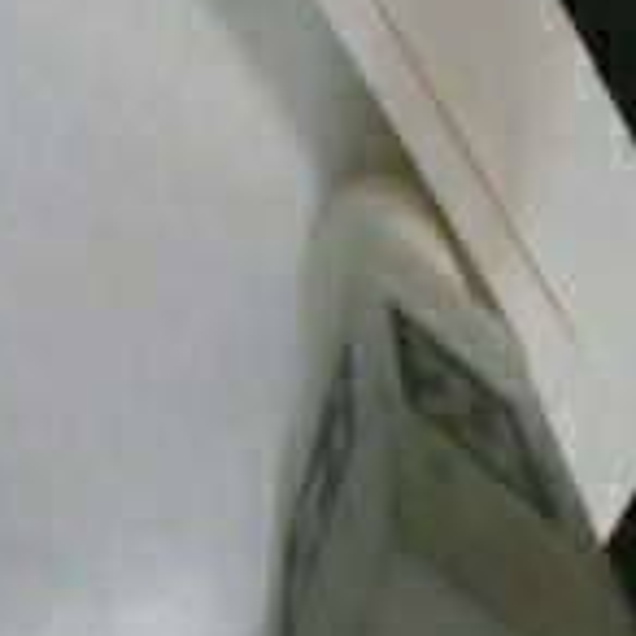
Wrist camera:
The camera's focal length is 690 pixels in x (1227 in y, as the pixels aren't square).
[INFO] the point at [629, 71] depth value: 5.7 inches
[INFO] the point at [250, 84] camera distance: 5.6 inches
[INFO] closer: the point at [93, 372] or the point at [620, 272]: The point at [620, 272]
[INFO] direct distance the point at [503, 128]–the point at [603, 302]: 1.1 inches
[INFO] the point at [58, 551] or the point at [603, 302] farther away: The point at [58, 551]
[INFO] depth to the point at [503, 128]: 4.7 inches
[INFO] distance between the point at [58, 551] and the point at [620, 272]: 4.9 inches
